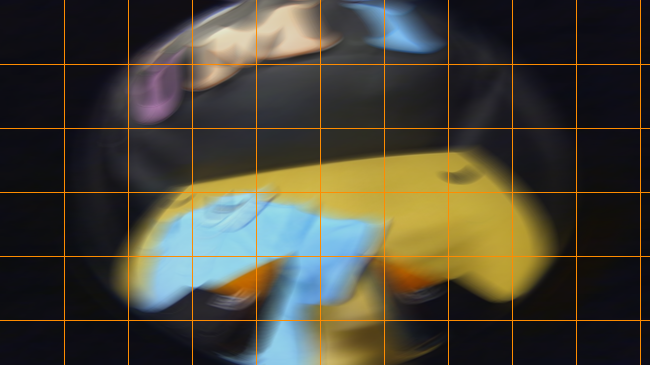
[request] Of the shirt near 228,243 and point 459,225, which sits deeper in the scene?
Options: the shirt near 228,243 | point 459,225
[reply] the shirt near 228,243
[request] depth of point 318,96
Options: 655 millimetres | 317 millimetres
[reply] 317 millimetres
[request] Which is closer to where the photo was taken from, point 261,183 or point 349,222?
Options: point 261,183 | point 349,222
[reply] point 349,222
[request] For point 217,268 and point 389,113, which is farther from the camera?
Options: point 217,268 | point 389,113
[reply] point 389,113
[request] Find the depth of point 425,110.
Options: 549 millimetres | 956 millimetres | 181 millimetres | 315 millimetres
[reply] 315 millimetres
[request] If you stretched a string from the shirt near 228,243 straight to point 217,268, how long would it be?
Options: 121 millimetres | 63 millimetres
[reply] 63 millimetres
